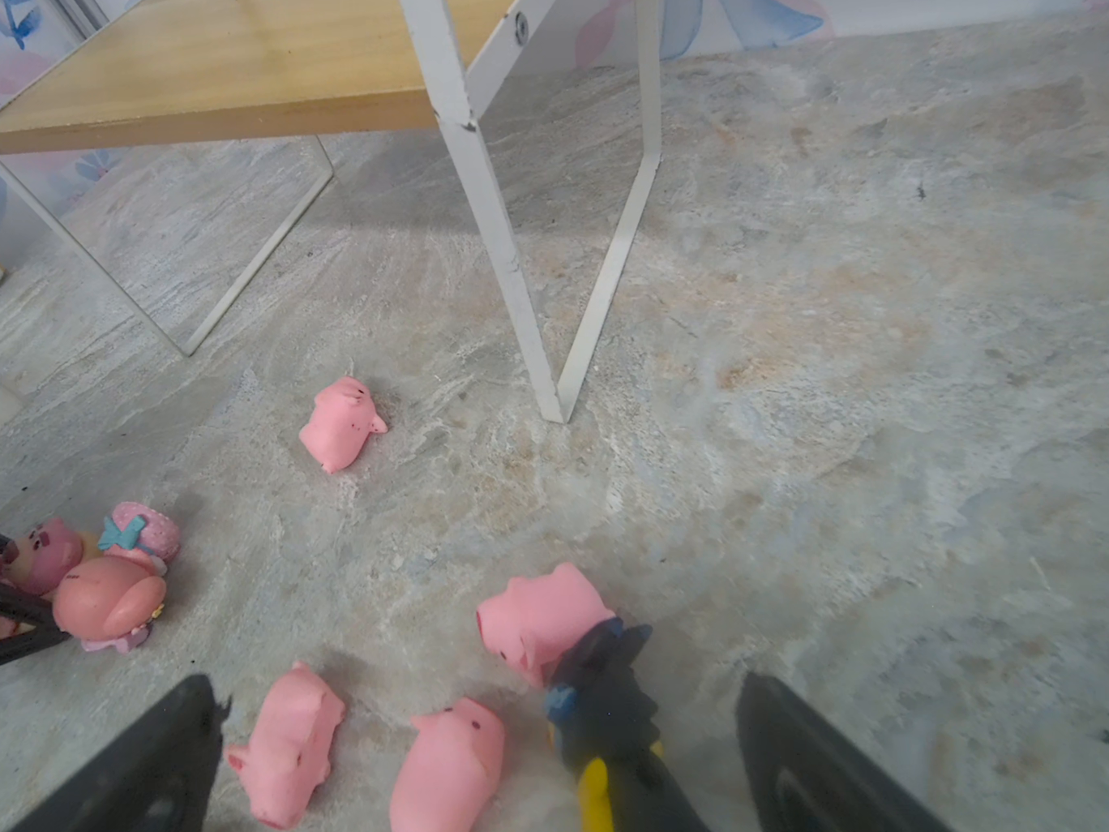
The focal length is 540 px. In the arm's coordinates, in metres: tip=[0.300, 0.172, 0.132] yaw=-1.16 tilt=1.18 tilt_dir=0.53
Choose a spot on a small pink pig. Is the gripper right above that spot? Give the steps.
Small pink pig: at (448, 782)
Where the gripper would land: (573, 781)
Offset right in the picture ≈ -0.042 m
Offset up in the picture ≈ 0.002 m
Picture right, in the arm's axes = (cos(yaw), sin(yaw)) = (cos(-1.16), sin(-1.16)) = (0.399, -0.917)
Picture up, in the arm's axes = (-sin(yaw), cos(yaw)) = (0.917, 0.399)
Move = offset right × picture right + offset up × picture up = -0.042 × (0.399, -0.917) + 0.002 × (0.917, 0.399) = (-0.015, 0.039) m
New position = tip + move = (0.300, 0.172) + (-0.015, 0.039) = (0.285, 0.211) m
Length of the move = √((-0.015)² + 0.039²) = 0.042 m
Lined up (within 0.02 m)? 0.042 ≥ 0.02, so no
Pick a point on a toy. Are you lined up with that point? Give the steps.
Toy: at (280, 765)
Where the gripper would land: (573, 781)
Offset right in the picture ≈ -0.103 m
Offset up in the picture ≈ 0.009 m
Picture right, in the arm's axes = (cos(yaw), sin(yaw)) = (cos(-1.16), sin(-1.16)) = (0.399, -0.917)
Picture up, in the arm's axes = (-sin(yaw), cos(yaw)) = (0.917, 0.399)
Move = offset right × picture right + offset up × picture up = -0.103 × (0.399, -0.917) + 0.009 × (0.917, 0.399) = (-0.033, 0.098) m
New position = tip + move = (0.300, 0.172) + (-0.033, 0.098) = (0.267, 0.270) m
Length of the move = √((-0.033)² + 0.098²) = 0.103 m
Lined up (within 0.02 m)? 0.103 ≥ 0.02, so no
